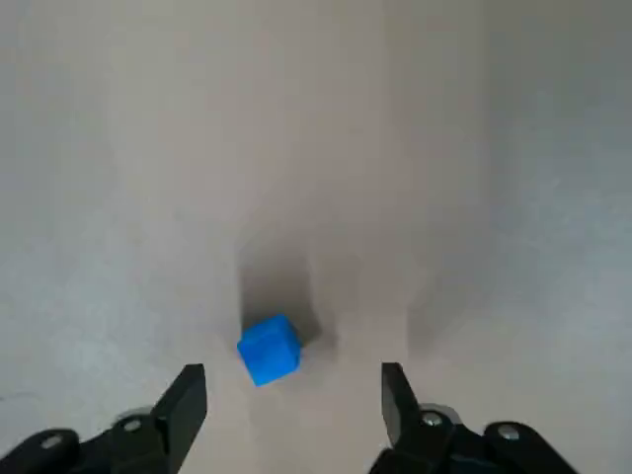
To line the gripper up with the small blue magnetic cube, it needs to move 1.1 cm to the left.
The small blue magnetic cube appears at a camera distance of 15.6 cm.
